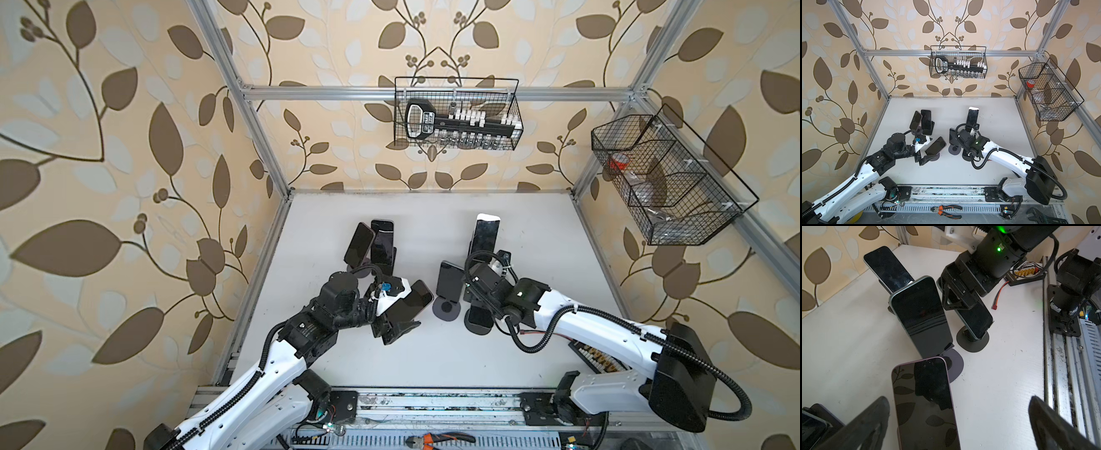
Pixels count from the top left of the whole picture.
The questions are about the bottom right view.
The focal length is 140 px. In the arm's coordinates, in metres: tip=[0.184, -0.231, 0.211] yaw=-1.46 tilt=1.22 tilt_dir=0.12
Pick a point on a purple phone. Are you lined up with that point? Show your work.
Purple phone: at (923, 405)
Where the gripper would land, going straight down: (965, 439)
Error right in the image ≈ -0.049 m
Error up in the image ≈ 0.022 m
Image right, in the arm's axes = (cos(yaw), sin(yaw)) = (cos(-1.46), sin(-1.46)) = (0.111, -0.994)
Image up, in the arm's axes = (-sin(yaw), cos(yaw)) = (0.994, 0.111)
Move = error right · image right + error up · image up = -0.049 · (0.111, -0.994) + 0.022 · (0.994, 0.111) = (0.016, 0.051) m
Goal = tip + move = (0.184, -0.231) + (0.016, 0.051) = (0.200, -0.180) m
Length of the move = √(0.016² + 0.051²) = 0.053 m
Lined up (within 0.02 m)? 0.053 ≥ 0.02, so no
